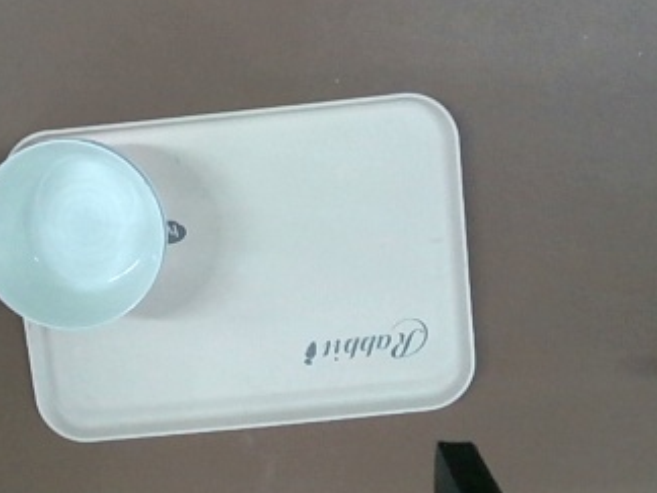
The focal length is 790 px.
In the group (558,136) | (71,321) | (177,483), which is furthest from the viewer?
(177,483)

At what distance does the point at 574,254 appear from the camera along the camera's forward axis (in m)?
0.558

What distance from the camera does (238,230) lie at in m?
0.536

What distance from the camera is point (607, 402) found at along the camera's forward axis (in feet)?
1.916

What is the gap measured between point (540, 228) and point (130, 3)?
1.035ft

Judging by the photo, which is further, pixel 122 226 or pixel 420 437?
pixel 420 437

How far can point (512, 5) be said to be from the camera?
1.692 feet

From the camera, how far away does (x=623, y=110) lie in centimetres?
53.7

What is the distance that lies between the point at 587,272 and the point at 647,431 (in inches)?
4.91

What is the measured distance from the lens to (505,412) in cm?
58.1

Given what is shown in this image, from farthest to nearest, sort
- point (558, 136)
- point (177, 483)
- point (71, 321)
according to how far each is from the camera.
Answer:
point (177, 483), point (558, 136), point (71, 321)

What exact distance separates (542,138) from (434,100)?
0.078m

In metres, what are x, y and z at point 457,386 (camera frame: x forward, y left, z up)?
(0.570, -0.088, -0.096)

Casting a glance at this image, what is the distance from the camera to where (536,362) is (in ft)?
1.883

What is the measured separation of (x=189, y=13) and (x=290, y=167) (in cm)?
12.3

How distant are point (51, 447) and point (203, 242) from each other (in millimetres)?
188

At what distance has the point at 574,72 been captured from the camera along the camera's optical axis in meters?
0.529

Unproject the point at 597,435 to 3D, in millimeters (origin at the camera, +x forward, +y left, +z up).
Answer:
(589, -188, -131)

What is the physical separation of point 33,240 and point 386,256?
0.237 meters

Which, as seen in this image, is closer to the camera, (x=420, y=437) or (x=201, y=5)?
(x=201, y=5)

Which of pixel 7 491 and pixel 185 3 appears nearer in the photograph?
pixel 185 3

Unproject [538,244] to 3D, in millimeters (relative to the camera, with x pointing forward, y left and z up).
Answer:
(554, -142, 3)

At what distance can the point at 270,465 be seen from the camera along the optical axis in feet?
1.900
